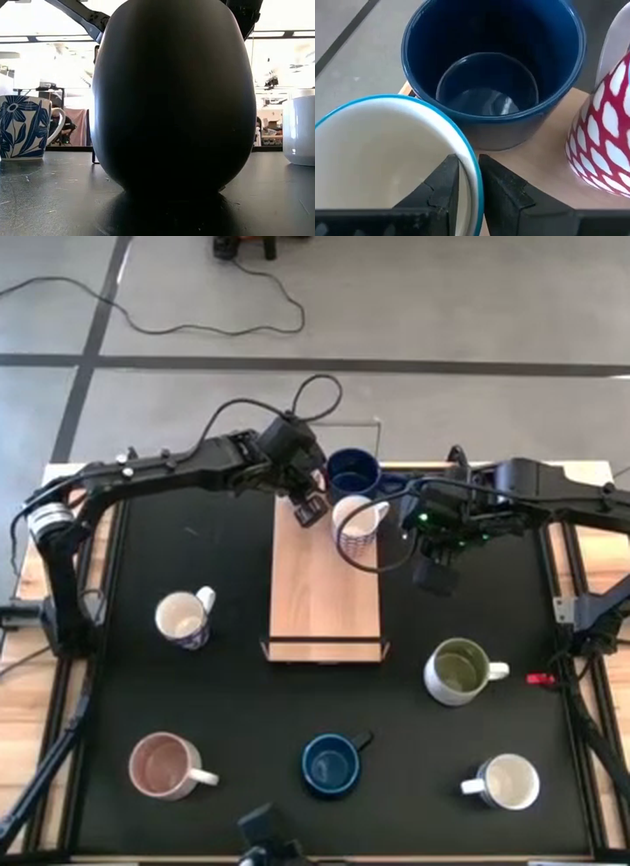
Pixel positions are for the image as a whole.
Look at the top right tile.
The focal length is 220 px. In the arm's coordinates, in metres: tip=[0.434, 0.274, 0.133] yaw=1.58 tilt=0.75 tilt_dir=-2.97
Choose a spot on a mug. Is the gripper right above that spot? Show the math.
Mug: pixel (375, 167)
Spot straight below the gripper: (468, 163)
Error right in the picture ≈ -0.061 m
Error up in the picture ≈ 0.004 m
Picture right, in the arm's axes = (cos(yaw), sin(yaw)) = (cos(1.58), sin(1.58)) = (-0.009, 1.000)
Picture up, in the arm's axes = (-sin(yaw), cos(yaw)) = (-1.000, -0.009)
Move = error right * picture right + error up * picture up = -0.061 * (-0.009, 1.000) + 0.004 * (-1.000, -0.009) = (-0.003, -0.061) m
New position = tip + move = (0.434, 0.274) + (-0.003, -0.061) = (0.431, 0.213) m
Distance to move = sqrt((-0.003)^2 + (-0.061)^2) = 0.061 m
Lined up (within 0.02 m)? 0.061 >= 0.02, so no
